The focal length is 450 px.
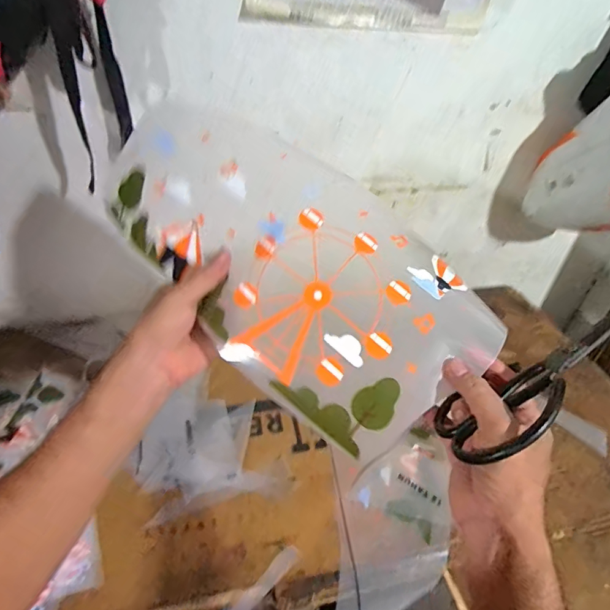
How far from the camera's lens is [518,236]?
3.823 feet

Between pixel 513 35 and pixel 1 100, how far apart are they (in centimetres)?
89.8

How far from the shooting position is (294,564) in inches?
25.55

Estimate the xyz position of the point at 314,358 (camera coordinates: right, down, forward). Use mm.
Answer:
(8, 45, 373)

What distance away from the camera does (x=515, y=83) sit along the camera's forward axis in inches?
34.95

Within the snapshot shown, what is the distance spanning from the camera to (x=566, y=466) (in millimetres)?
791

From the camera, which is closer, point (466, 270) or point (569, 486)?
point (569, 486)

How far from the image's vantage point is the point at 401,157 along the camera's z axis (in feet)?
3.07

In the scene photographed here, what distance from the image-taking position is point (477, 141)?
3.123 ft

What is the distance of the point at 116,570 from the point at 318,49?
0.88m

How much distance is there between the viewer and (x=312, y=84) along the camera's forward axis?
798mm

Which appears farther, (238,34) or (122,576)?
(238,34)

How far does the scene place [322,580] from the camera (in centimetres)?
64.4

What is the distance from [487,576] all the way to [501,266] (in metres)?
1.04

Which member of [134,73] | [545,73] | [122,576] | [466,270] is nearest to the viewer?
[122,576]

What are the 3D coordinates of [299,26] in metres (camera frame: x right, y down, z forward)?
(-0.009, -0.464, 0.731)

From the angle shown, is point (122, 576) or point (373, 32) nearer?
point (122, 576)

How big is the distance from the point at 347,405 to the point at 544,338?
867mm

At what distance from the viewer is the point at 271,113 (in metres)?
0.82

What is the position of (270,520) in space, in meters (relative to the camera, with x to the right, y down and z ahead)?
(-0.054, 0.335, 0.703)

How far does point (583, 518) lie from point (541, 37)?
34.17 inches

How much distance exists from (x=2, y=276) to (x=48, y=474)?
0.79 metres

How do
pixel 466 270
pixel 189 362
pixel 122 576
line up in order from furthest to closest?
pixel 466 270 > pixel 122 576 > pixel 189 362
